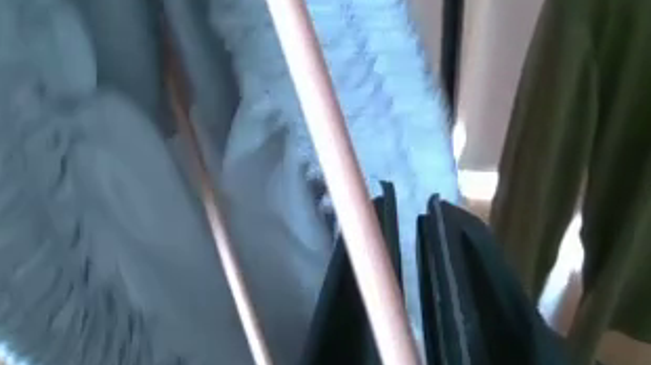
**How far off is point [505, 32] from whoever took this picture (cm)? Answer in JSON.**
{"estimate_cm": 103.3}

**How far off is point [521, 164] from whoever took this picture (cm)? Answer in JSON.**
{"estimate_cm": 50.1}

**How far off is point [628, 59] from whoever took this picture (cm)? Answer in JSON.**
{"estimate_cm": 41.5}

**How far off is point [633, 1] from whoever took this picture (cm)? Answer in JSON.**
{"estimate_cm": 37.4}

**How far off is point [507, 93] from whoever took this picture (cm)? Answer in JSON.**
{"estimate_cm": 113.2}

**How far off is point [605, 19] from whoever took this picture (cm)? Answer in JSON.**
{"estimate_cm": 38.4}

